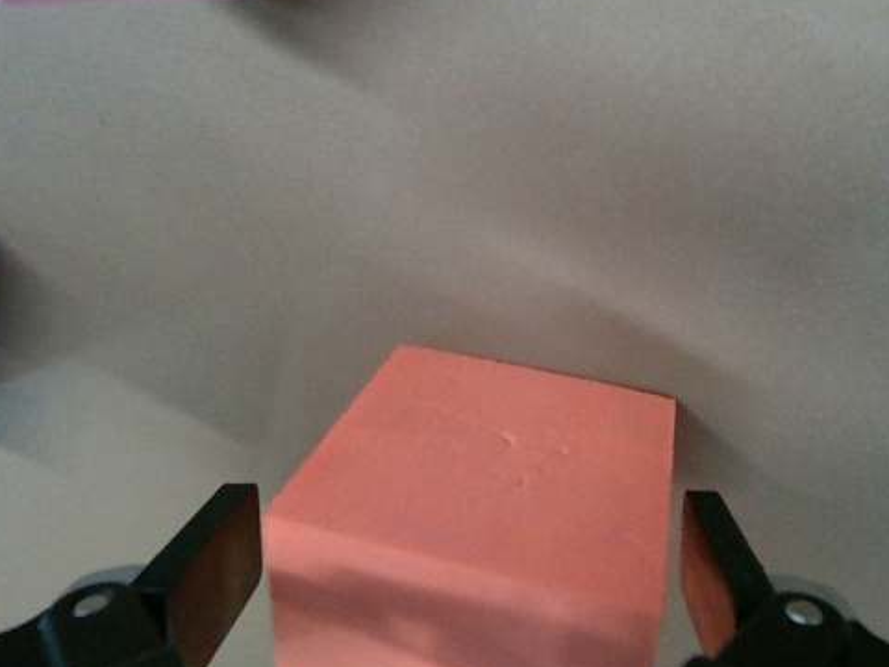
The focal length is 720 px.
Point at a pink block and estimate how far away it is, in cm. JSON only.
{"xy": [467, 538], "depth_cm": 10.8}
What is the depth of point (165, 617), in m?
0.11
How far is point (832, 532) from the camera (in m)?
0.16
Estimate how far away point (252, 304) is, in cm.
16.7
